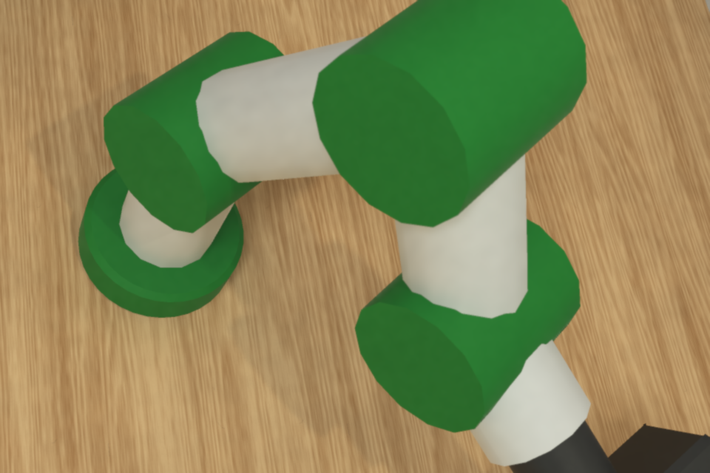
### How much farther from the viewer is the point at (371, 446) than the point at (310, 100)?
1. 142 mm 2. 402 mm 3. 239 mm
3

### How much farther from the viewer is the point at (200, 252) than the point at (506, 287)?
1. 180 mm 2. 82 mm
1

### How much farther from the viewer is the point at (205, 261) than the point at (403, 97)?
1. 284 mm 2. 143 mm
1

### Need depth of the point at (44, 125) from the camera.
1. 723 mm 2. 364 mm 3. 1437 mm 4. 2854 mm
1

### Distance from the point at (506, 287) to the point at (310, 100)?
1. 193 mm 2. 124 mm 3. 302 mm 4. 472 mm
2

